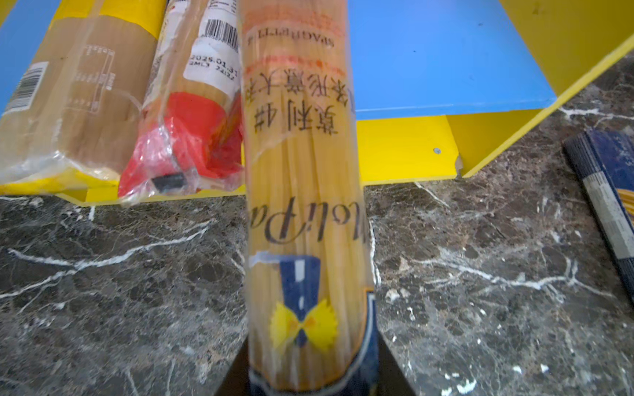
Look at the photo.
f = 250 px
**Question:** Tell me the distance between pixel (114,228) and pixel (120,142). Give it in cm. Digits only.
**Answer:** 19.9

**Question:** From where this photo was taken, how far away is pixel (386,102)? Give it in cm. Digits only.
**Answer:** 20.1

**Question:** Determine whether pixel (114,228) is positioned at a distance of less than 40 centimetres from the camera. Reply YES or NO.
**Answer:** YES

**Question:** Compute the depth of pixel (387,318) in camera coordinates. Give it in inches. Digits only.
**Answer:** 10.9

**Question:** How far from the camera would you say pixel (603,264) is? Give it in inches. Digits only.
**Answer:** 12.0

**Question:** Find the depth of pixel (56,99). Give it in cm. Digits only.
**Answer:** 14.4

